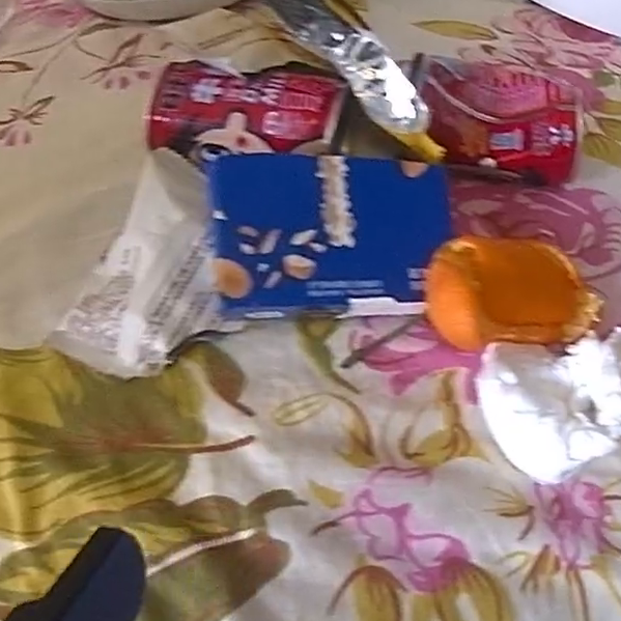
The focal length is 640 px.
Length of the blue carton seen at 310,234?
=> approx. 3.5 inches
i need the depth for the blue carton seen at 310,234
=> approx. 8.8 inches
